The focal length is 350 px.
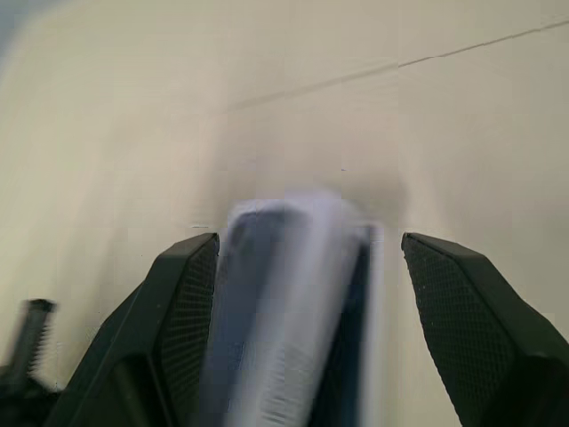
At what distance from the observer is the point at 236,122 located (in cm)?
27.2

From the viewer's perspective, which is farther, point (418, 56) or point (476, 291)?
point (418, 56)

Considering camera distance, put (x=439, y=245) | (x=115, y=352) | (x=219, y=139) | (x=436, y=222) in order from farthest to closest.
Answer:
(x=219, y=139) > (x=436, y=222) > (x=439, y=245) > (x=115, y=352)

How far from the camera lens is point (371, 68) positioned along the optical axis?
0.224m

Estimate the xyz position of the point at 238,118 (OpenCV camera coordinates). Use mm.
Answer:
(-32, -73, 271)

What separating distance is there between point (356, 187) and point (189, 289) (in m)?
0.141

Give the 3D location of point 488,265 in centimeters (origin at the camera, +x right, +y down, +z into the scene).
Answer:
(4.3, 1.1, 7.2)

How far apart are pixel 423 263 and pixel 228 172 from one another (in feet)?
0.620

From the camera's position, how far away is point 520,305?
6.3cm

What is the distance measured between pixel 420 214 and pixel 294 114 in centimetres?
11.5

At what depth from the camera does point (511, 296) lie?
0.065 m

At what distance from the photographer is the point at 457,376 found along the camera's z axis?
0.072m

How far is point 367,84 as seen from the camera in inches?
8.72

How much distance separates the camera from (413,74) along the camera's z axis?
0.206m

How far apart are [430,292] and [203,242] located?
0.186 feet

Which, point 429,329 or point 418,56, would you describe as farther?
point 418,56

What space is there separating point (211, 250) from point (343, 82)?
180 millimetres

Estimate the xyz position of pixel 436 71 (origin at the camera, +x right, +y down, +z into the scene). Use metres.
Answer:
(0.090, -0.081, 0.199)

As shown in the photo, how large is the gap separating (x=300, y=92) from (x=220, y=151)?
2.91 inches

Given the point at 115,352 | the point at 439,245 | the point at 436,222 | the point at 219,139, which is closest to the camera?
the point at 115,352

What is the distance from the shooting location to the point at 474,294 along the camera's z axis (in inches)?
2.63

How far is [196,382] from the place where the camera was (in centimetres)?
7.2

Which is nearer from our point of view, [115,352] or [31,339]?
[115,352]
